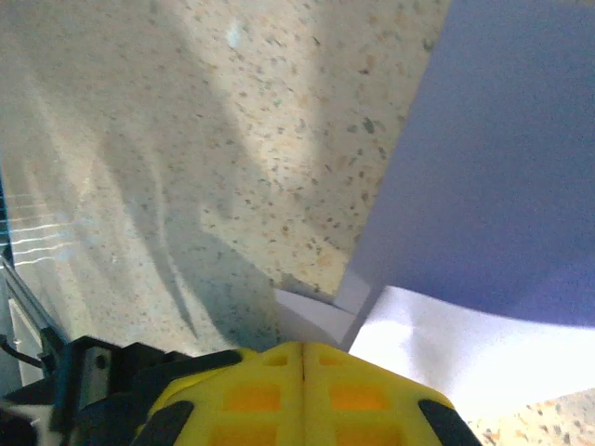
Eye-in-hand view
Give the depth of the spot at pixel column 300, row 400 relative to the camera. 6.3 centimeters
Estimate the distance that separates the spot at pixel column 182, row 250 and the paper located at column 493, row 177. 15.5 centimeters
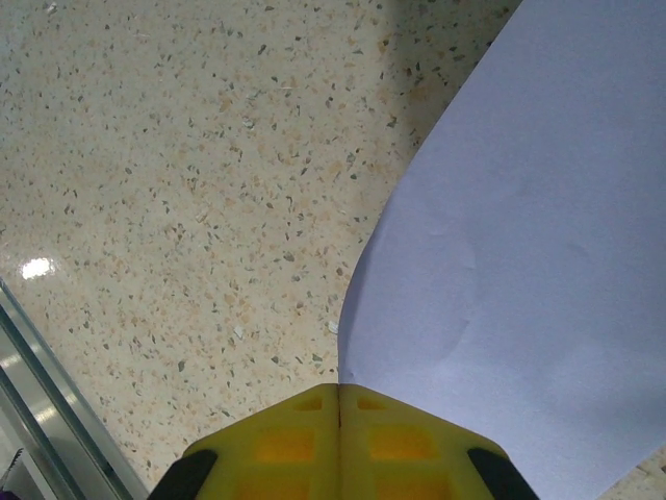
Give the depth of the paper located at column 520, row 240 relative to the camera. 11.1 centimeters
Estimate the distance that separates the paper located at column 520, row 240 and the spot at pixel column 209, row 96. 12.6 centimeters
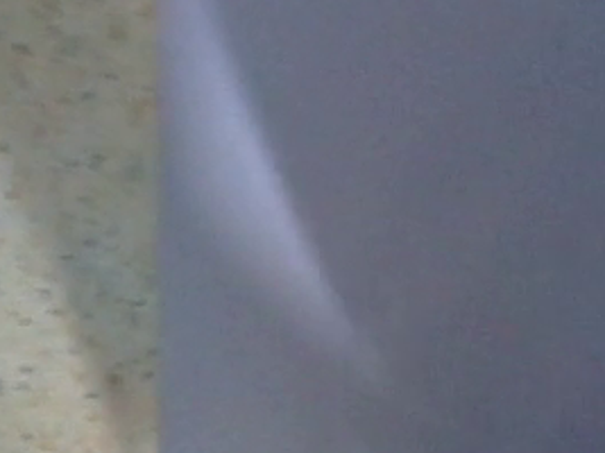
Give the depth of the creased paper located at column 574, row 143 relative to the camera. 8.0 centimeters
Estimate the distance that separates the spot at pixel column 69, row 143 and the creased paper located at column 574, row 143. 9.0 centimeters
